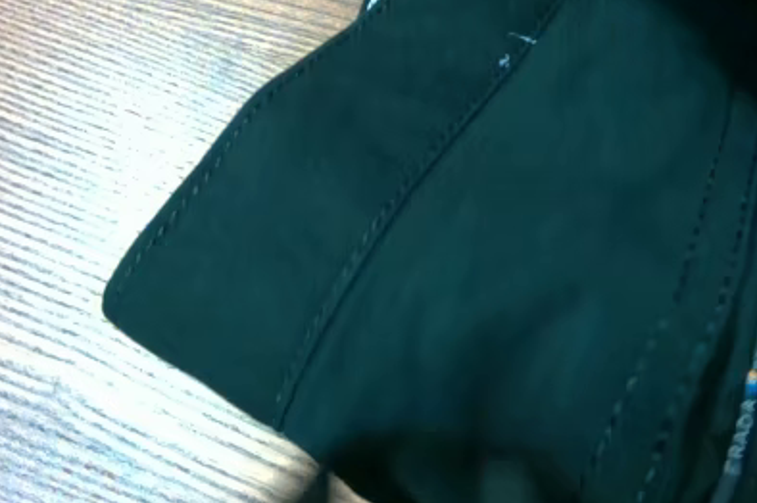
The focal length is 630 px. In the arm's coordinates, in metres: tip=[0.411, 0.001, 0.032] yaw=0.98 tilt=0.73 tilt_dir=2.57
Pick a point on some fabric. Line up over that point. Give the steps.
Fabric: at (590, 254)
Where the gripper would land: (425, 463)
Offset right in the image: about 0.036 m
Offset up in the image: about 0.046 m
Image right, in the arm's axes = (cos(yaw), sin(yaw)) = (cos(0.98), sin(0.98)) = (0.557, 0.830)
Image up, in the arm's axes = (-sin(yaw), cos(yaw)) = (-0.830, 0.557)
Move = offset right * image right + offset up * image up = 0.036 * (0.557, 0.830) + 0.046 * (-0.830, 0.557) = (-0.018, 0.056) m
Target = tip + move = (0.411, 0.001) + (-0.018, 0.056) = (0.393, 0.057) m
Length of the move = sqrt((-0.018)^2 + 0.056^2) = 0.059 m
Lined up to begin with (within 0.02 m)? 0.059 >= 0.02, so no
